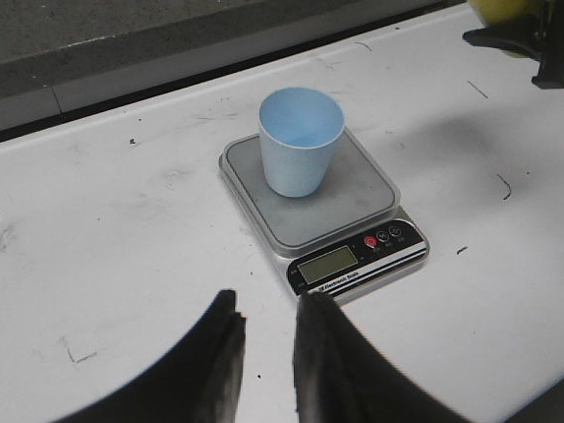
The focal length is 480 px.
Prompt: What would the coordinates of the cup be in the camera's reference frame (x right, y down, z forward), in centimeters?
Response: 2.1, -8.8, 45.4

